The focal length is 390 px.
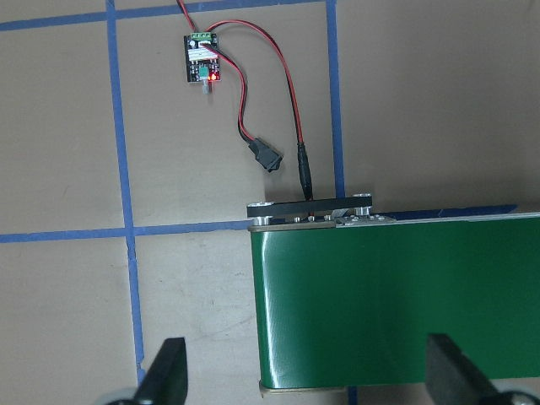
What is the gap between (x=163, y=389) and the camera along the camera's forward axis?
11.6 centimetres

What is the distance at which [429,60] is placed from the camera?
1.353 ft

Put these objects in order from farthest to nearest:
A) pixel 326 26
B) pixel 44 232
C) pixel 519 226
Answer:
1. pixel 44 232
2. pixel 326 26
3. pixel 519 226

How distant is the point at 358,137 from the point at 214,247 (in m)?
0.198

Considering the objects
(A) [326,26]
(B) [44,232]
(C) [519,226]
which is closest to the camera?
(C) [519,226]

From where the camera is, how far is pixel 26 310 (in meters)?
0.452

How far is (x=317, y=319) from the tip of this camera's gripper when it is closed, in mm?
210

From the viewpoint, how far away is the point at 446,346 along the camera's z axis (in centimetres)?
13.1

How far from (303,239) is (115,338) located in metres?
0.258

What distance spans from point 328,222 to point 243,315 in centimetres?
15.9

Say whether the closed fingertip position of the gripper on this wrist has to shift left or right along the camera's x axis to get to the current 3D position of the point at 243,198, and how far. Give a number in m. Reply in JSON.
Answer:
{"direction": "left", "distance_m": 0.044}

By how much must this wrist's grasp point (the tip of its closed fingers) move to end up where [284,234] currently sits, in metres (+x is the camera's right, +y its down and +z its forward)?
(-0.001, -0.029, 0.199)

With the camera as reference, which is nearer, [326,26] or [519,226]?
[519,226]

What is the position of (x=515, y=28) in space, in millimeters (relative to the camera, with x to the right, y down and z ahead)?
(254, -184, 406)

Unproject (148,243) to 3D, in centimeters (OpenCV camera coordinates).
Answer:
(-14.0, 4.4, 44.0)

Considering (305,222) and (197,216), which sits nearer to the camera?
(305,222)

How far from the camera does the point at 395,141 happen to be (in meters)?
0.419

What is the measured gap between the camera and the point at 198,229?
1.428 ft

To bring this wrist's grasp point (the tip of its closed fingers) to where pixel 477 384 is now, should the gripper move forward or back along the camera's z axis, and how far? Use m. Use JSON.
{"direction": "back", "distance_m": 0.050}

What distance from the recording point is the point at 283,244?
0.360 meters

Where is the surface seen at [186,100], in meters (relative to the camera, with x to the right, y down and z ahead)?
(-0.093, -0.113, 0.428)

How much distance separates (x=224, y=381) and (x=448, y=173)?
1.111 feet

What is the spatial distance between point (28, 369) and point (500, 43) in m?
0.639

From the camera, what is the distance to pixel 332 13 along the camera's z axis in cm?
41.4

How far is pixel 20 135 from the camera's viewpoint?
440mm

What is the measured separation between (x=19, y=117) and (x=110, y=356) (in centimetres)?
29.0

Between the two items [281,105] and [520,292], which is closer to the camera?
[520,292]
